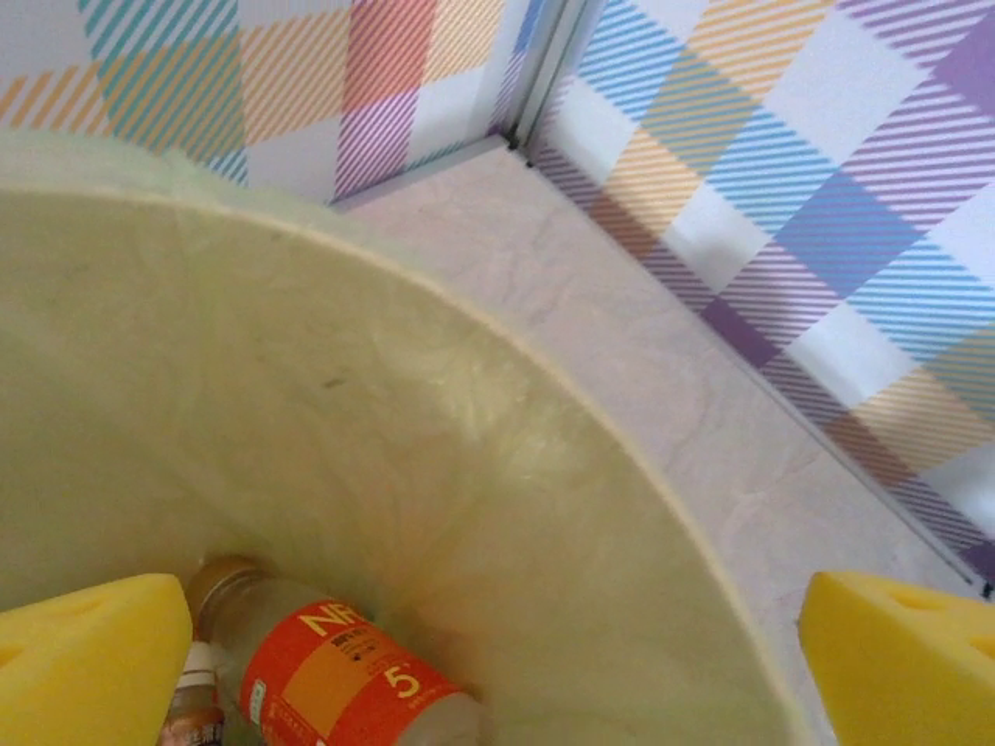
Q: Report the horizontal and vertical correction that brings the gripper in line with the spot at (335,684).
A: left by 2.2 inches, down by 5.0 inches
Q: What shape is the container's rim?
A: Curved, like part of a circle
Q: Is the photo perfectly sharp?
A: No, the photo looks somewhat soft and grainy.
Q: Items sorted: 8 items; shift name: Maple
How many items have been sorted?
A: 8 items have been sorted.
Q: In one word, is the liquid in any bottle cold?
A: Unknown
